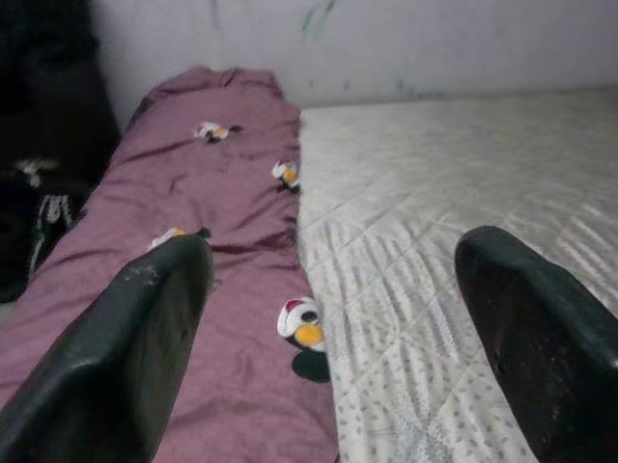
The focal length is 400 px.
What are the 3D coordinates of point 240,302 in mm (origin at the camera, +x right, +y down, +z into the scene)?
(-104, 106, 582)

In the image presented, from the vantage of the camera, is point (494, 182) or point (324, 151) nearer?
point (494, 182)

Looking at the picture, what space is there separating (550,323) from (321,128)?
1163mm

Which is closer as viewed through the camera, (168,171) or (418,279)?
(418,279)

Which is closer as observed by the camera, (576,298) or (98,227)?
(576,298)

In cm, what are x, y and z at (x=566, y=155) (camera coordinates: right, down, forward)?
(63.0, -18.6, 96.6)

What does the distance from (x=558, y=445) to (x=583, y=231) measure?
2.620ft

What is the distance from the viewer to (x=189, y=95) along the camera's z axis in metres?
1.183

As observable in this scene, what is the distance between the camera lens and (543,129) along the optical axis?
3.633 ft

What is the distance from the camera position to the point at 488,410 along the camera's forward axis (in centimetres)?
45.5

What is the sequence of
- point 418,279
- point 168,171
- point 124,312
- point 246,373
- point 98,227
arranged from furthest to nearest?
point 168,171 → point 98,227 → point 418,279 → point 246,373 → point 124,312

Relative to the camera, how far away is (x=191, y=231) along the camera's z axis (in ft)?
2.386

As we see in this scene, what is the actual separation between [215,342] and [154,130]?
2.452 feet

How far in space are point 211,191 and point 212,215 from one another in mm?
92

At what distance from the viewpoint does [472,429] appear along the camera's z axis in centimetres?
43.9

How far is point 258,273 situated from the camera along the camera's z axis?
2.056 feet

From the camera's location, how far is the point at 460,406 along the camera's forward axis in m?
0.461

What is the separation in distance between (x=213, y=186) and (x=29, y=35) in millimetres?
532

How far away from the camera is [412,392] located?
480 millimetres

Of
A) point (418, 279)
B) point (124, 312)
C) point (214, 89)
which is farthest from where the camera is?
point (214, 89)

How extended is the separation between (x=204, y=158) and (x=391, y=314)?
0.624m

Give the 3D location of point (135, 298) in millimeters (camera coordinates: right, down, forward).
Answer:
(-30, 12, 67)

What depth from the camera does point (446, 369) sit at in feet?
1.647
